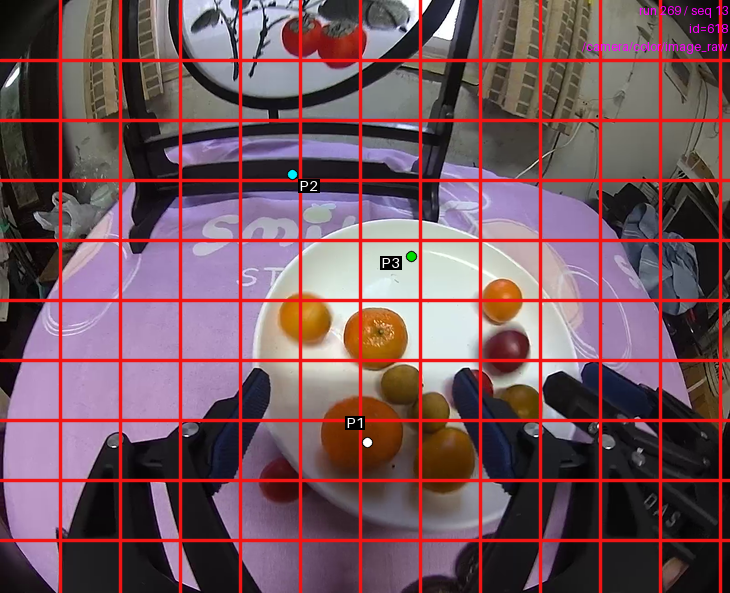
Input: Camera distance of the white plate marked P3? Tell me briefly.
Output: Roughly 25.8 cm from the viewpoint.
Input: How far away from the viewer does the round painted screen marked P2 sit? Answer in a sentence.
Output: The depth is 28.4 cm.
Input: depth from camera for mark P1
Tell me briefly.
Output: Somewhere near 13.1 cm.
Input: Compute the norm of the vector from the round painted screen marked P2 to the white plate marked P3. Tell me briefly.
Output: About 16.0 cm, straight-line.
